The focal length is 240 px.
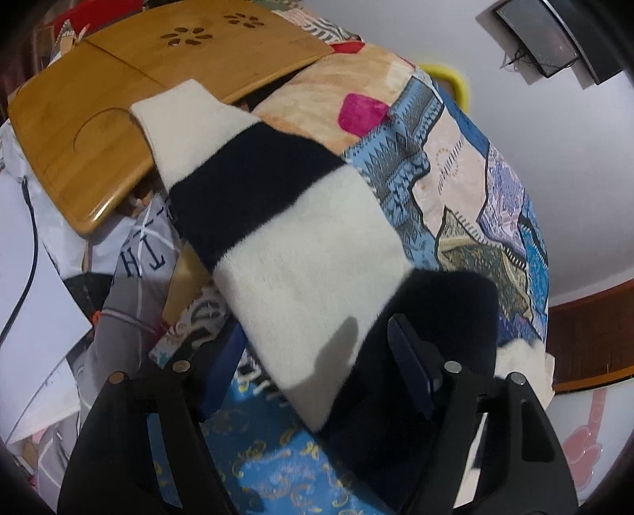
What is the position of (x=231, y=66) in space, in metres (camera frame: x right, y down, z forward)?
(-0.109, -0.240, 0.225)

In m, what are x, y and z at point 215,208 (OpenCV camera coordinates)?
(-0.063, -0.029, 0.140)

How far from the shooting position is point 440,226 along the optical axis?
33.0cm

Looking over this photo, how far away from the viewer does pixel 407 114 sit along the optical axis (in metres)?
0.299

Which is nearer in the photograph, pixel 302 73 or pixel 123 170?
pixel 123 170

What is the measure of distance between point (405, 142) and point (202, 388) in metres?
0.307

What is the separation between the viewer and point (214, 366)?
0.074 meters

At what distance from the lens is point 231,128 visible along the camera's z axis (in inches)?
7.07

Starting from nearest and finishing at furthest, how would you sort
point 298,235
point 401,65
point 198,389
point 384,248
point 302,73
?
point 198,389 → point 298,235 → point 384,248 → point 302,73 → point 401,65

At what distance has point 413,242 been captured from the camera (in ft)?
0.847

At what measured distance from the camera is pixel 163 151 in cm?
15.8

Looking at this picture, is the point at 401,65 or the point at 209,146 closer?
the point at 209,146

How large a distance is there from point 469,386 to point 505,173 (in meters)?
0.597

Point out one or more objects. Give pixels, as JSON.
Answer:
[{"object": "cable", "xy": [35, 245]}, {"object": "bamboo lap tray", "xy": [119, 91]}]

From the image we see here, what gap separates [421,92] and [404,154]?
0.196 meters

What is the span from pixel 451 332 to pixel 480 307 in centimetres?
2.4

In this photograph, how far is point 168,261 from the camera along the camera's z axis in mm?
170

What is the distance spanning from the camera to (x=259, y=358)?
10.9 cm
